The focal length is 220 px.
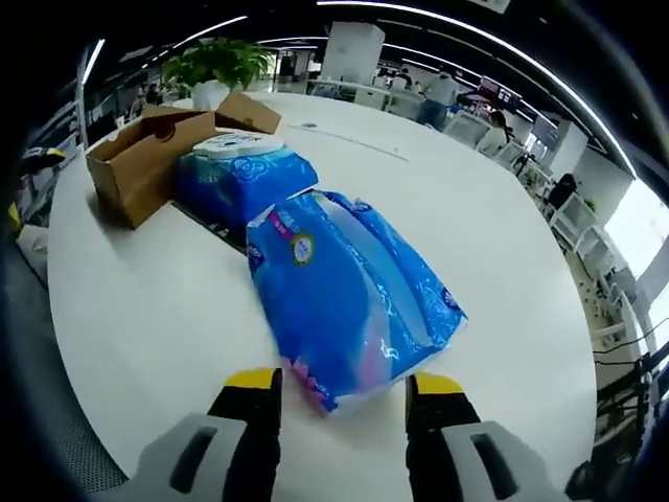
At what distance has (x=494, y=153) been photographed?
175.2 cm

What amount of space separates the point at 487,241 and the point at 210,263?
33.0cm

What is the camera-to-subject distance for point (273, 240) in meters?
0.134

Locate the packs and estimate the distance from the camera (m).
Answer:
[350,293], 0.104 m

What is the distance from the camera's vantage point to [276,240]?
0.132 metres

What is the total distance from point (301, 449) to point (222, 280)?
0.132 m

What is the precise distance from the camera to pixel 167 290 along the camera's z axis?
13.5 cm

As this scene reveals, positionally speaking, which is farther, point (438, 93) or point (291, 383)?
point (438, 93)

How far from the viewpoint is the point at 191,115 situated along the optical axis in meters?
0.202

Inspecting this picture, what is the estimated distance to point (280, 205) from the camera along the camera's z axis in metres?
0.137

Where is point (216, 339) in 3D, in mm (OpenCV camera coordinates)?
(-85, 47, 124)

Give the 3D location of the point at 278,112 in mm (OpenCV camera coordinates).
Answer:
(-194, -462, 512)

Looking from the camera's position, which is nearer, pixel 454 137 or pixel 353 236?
pixel 353 236

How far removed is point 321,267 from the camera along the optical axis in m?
0.114

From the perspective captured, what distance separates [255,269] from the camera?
0.470 feet

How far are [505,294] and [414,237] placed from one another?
0.416ft

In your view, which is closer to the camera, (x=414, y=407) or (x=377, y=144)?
(x=414, y=407)

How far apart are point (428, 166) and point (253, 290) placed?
40.1 cm
